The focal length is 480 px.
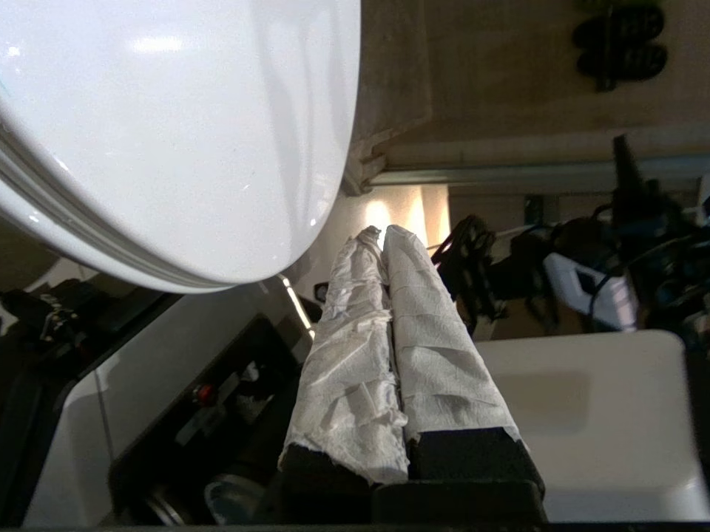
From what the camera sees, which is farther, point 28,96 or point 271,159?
point 271,159

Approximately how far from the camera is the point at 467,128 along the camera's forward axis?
1.516m

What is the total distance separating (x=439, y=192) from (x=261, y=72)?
1.042m

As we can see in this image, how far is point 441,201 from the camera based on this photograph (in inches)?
51.31

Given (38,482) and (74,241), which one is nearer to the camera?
(74,241)

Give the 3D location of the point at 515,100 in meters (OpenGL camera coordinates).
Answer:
(0.470, 0.488, -1.438)

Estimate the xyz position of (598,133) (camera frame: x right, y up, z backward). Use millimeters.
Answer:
(516, 281, -1040)

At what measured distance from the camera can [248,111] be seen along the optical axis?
287mm

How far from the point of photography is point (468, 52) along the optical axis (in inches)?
57.20

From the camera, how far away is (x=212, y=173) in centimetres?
26.4

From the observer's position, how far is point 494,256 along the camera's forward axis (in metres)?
0.621

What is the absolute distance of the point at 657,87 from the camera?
1.273 meters

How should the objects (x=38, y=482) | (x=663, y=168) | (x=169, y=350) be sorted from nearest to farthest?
(x=38, y=482) → (x=169, y=350) → (x=663, y=168)

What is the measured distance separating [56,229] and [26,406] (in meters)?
0.278

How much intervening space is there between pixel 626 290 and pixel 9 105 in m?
0.574

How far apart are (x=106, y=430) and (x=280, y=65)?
1.159 feet

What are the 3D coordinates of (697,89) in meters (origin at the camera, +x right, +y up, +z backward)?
(0.855, 0.441, -1.236)

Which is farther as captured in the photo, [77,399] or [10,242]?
[10,242]

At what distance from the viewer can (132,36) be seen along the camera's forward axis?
0.216 m

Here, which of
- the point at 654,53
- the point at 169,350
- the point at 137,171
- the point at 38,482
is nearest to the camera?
the point at 137,171

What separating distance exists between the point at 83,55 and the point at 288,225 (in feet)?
0.530

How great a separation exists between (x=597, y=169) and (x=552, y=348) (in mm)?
823

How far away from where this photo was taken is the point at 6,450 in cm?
40.5
